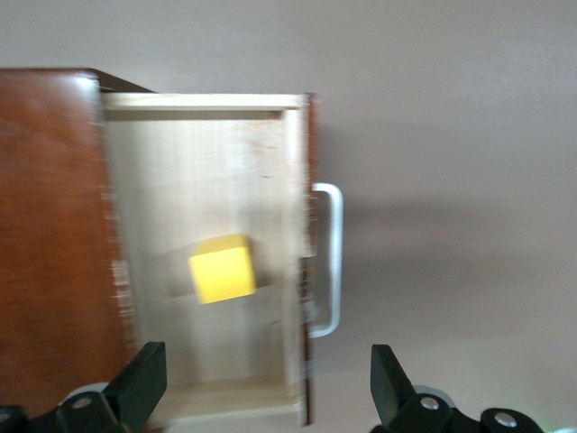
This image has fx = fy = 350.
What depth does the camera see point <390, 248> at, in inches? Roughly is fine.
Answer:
~20 inches
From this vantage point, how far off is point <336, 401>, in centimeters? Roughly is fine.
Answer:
~57 centimeters
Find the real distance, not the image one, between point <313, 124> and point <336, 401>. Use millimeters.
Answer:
~477 millimeters
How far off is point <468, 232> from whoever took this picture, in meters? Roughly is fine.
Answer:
~0.52 meters
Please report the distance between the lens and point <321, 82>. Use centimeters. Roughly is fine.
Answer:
~45 centimeters
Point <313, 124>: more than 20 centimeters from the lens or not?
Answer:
yes
